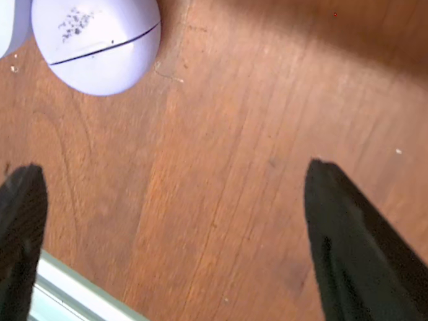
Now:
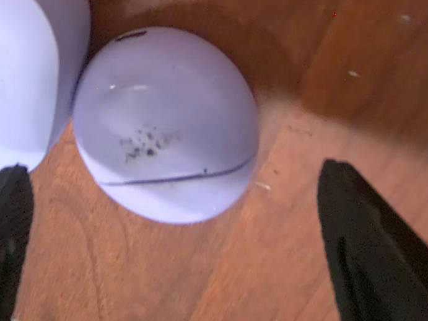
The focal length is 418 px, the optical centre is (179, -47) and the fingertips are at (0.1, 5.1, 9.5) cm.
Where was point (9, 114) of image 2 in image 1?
out of view
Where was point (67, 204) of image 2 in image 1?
[44, 113]
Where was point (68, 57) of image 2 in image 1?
out of view
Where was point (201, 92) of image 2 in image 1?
out of view
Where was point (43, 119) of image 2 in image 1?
[6, 12]
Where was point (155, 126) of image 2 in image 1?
[79, 11]
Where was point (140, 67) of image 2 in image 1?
out of view
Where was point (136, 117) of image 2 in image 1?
[67, 6]
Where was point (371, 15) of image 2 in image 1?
out of view
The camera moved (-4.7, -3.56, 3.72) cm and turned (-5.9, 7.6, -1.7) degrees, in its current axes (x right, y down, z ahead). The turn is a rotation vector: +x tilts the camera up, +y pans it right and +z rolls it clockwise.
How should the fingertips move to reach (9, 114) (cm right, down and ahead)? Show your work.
Match in image 1: out of view, so can't triangulate
Depth by eye: about 10.1 cm
Right of the camera: about -4.1 cm
Down from the camera: about 3.6 cm
Offset = (right, down, depth) - fingertips = (-4.1, 3.6, 10.1) - (0.1, 5.1, 9.5) = (-4.2, -1.5, 0.6) cm
Between the fingers? maybe
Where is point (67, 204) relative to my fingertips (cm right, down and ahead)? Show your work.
Match in image 1: (44, 113)
Lens distortion: small
Without the rotation = (44, 113) rotated by (5.9, -7.6, 1.7) degrees = (-19, 68)
Parallax in y = 68 - 204 = -136 px
Pixels from centre = 68 - (-47) = 115 px
Depth = (focal length * move down - pixels from centre * move ahead) / parallax = (418 * (-3.56) - 115 * 3.72) / (-136) = (-1488.08 - 427.8) / (-136) = -1915.88 / (-136) = 14.1 cm
Right of the camera: about -3.8 cm
Down from the camera: about 7.9 cm
Offset = (right, down, depth) - fingertips = (-3.8, 7.9, 14.1) - (0.1, 5.1, 9.5) = (-3.9, 2.8, 4.6) cm
Between the fingers? no
